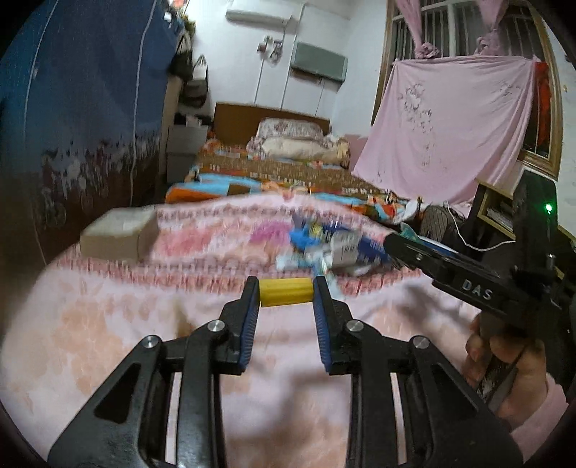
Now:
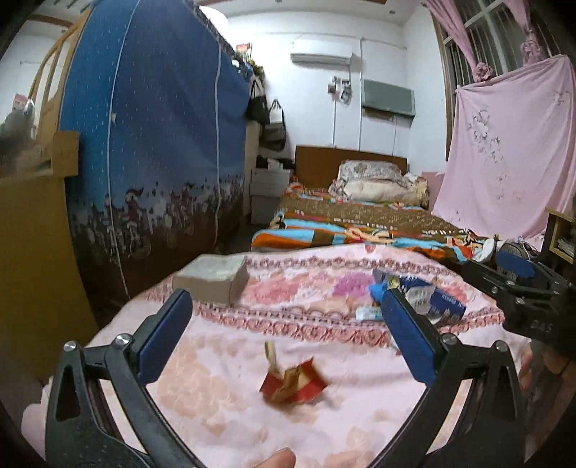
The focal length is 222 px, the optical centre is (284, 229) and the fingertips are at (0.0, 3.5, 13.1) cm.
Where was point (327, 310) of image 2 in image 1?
[244, 257]
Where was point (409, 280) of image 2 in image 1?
[332, 227]
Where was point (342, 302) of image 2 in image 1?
[261, 249]
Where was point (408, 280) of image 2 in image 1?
[331, 227]
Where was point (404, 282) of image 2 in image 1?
[328, 228]
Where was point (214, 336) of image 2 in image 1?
[123, 297]
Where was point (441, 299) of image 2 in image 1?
[369, 247]
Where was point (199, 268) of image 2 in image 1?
[107, 222]
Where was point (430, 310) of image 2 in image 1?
[358, 257]
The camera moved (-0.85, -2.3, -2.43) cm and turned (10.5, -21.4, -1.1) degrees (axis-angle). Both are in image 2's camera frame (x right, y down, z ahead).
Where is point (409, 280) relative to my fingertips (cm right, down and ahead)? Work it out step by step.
Same point in image 1: (332, 227)
Lens distortion: too large to triangulate
Depth by eye ≈ 26.4 cm
Right of the camera ≈ 17.2 cm
Down from the camera ≈ 7.0 cm
From the fingertips = (right, down, depth) − fingertips = (17.2, 7.0, 26.4) − (0.0, 3.5, 13.1) = (17.2, 3.5, 13.3) cm
Between the fingers? no
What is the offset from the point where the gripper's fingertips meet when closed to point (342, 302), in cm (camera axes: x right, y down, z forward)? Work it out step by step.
Same point in image 1: (261, 249)
Lens distortion: small
Corrected for the turn = (261, 249) rotated by (-10.5, 21.4, 1.1) degrees = (346, 293)
Parallax in y = 293 − 302 = -9 px, too small to triangulate
Depth by eye ≈ 27.2 cm
Right of the camera ≈ 7.7 cm
Down from the camera ≈ 9.6 cm
From the fingertips = (right, down, depth) − fingertips = (7.7, 9.6, 27.2) − (0.0, 3.5, 13.1) = (7.7, 6.1, 14.1) cm
Between the fingers? no
